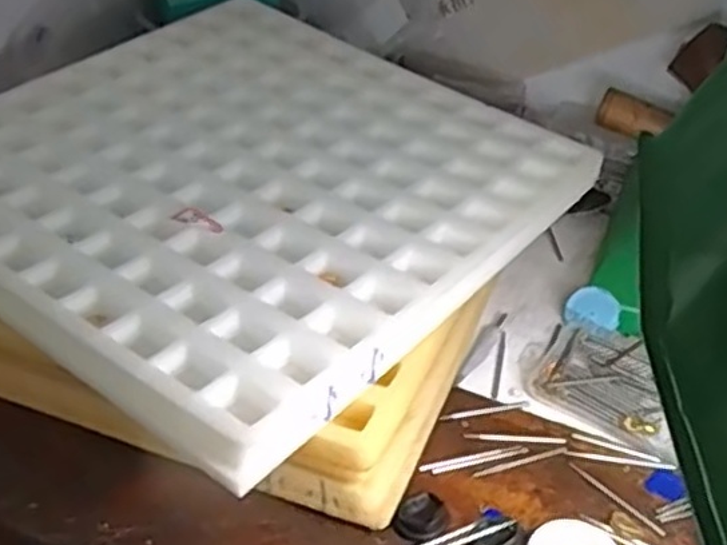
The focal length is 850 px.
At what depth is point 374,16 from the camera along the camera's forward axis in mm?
569

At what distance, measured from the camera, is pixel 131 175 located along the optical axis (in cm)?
39.1

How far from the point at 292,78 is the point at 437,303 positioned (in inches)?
7.72

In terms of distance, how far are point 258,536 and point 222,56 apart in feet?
0.939

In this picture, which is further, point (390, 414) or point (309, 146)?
point (309, 146)

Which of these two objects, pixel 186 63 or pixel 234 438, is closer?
pixel 234 438

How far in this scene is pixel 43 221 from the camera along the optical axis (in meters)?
0.357

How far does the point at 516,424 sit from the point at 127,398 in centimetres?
16.0

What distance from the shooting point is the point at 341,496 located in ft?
0.999

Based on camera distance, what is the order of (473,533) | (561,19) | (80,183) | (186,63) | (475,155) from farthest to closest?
(561,19)
(186,63)
(475,155)
(80,183)
(473,533)

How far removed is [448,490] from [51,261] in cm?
18.0

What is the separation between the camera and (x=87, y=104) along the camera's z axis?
43.0cm

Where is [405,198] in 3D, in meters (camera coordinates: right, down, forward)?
(0.020, -0.034, 0.391)

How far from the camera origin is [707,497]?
0.513ft

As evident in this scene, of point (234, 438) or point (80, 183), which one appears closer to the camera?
point (234, 438)

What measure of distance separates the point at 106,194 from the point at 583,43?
0.321m

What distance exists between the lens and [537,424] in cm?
35.5

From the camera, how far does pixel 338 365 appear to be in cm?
29.8

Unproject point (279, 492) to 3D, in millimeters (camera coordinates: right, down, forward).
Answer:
(-31, 81, 314)

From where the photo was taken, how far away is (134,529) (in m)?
0.306

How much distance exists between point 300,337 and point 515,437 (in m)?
0.103

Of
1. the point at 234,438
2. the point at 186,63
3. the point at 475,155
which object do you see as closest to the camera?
the point at 234,438

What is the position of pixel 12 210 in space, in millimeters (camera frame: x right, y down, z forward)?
(-150, -27, 364)
